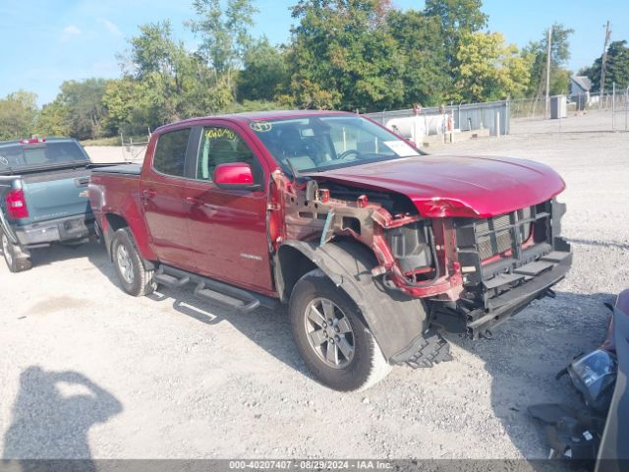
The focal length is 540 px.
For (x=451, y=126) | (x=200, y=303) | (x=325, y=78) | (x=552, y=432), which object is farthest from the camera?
(x=325, y=78)

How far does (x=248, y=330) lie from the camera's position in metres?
5.30

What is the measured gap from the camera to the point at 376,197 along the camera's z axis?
12.1 ft

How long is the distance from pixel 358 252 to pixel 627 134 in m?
22.8

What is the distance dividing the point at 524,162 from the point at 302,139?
187 cm

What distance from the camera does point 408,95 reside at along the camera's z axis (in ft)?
155

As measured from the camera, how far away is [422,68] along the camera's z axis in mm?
46812

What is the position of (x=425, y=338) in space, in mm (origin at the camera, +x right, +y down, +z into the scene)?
(763, 709, 3752)

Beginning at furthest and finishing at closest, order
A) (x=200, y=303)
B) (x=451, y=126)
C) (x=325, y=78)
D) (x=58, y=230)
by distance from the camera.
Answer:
(x=325, y=78), (x=451, y=126), (x=58, y=230), (x=200, y=303)

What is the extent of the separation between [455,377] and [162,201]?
3368 mm

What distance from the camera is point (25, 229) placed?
791 cm

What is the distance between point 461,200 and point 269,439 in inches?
77.1

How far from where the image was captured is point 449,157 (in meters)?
4.59

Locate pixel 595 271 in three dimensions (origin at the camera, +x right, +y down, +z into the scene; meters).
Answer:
(3.00, 0.38, 5.81)

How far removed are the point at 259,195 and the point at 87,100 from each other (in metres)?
83.1

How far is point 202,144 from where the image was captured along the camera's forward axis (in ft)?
17.1

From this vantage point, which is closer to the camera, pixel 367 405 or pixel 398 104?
pixel 367 405

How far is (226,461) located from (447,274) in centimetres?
180

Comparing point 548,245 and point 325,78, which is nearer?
point 548,245

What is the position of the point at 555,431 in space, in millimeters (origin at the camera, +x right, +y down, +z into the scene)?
(1344, 1087, 3029)

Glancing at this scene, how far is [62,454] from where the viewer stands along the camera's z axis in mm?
3586

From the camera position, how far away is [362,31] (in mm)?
44062

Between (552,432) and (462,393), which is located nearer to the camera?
(552,432)
